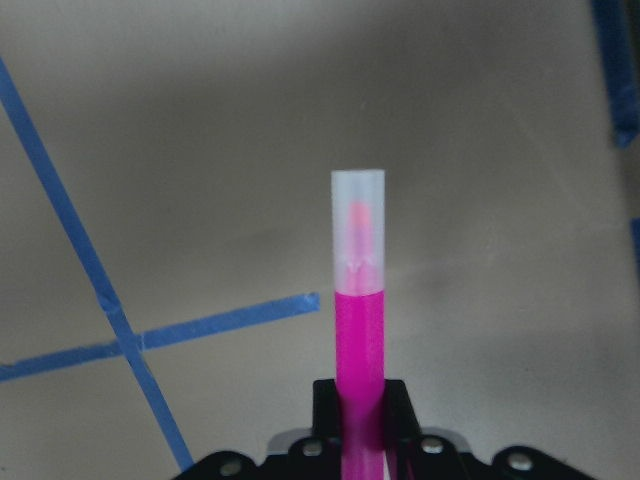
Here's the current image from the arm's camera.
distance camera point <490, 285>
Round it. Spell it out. nineteen centimetres
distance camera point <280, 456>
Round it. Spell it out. twelve centimetres
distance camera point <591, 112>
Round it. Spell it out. seventeen centimetres
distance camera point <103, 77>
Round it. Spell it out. nineteen centimetres
